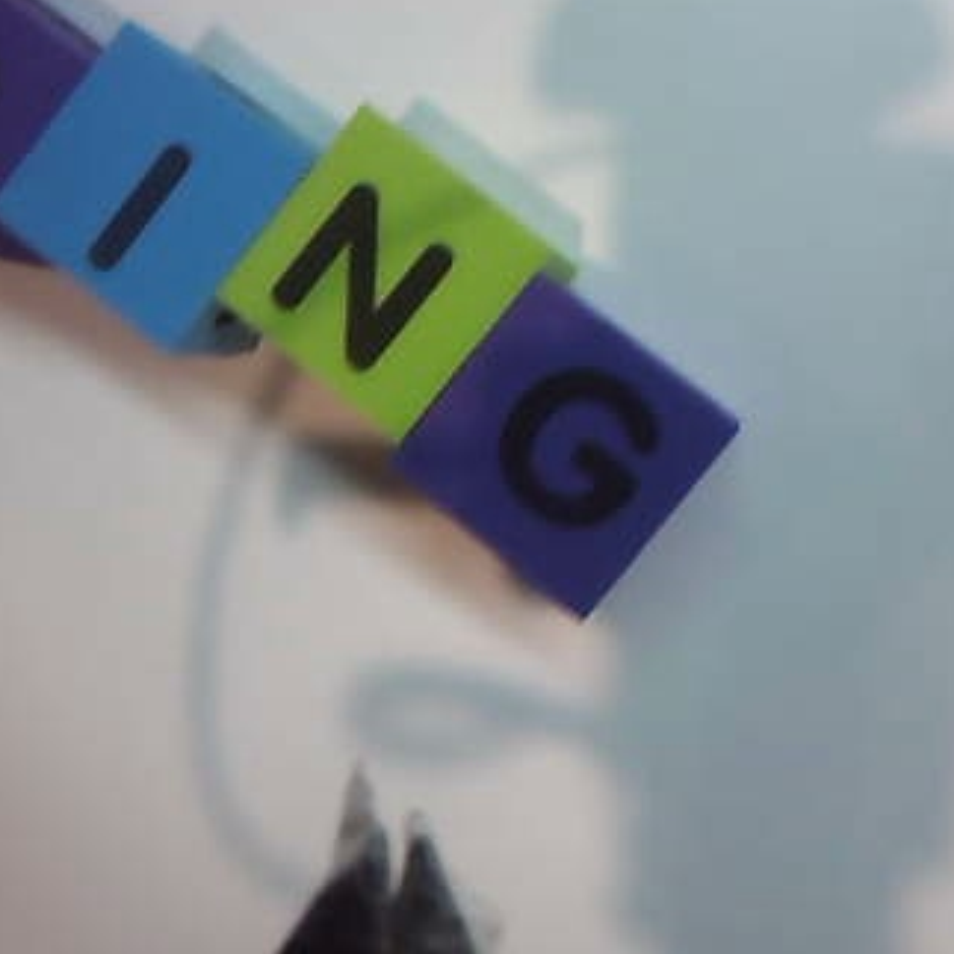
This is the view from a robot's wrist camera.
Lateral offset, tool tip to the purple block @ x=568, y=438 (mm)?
16 millimeters to the right.

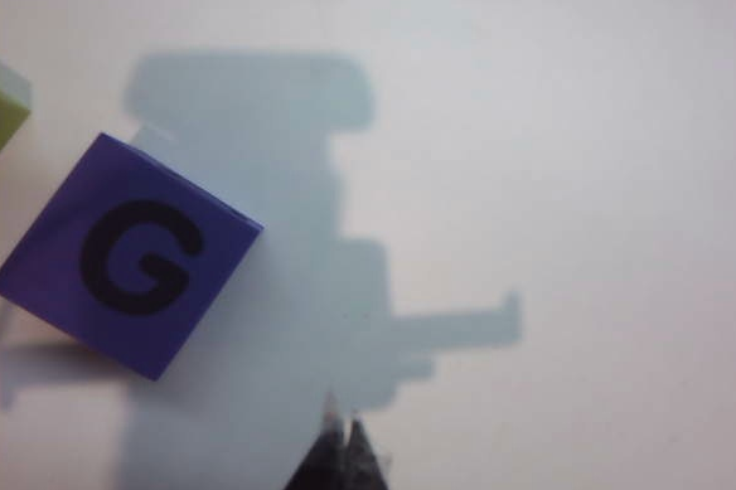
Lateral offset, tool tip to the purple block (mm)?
66 millimeters to the left.

